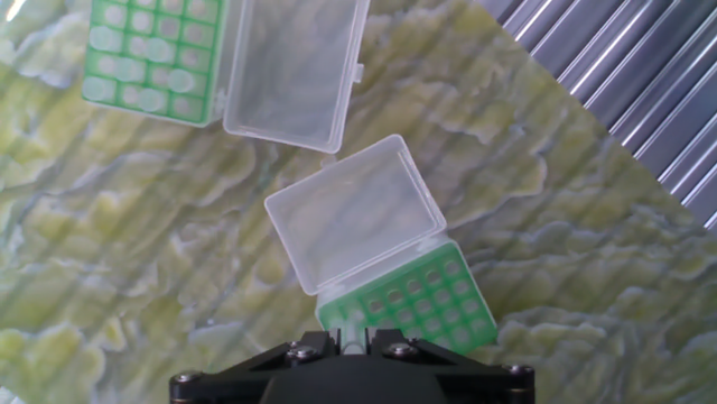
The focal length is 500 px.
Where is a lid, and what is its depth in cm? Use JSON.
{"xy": [297, 67], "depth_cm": 49.2}
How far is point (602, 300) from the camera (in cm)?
56.3
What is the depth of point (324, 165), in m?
0.512
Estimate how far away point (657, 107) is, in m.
0.536
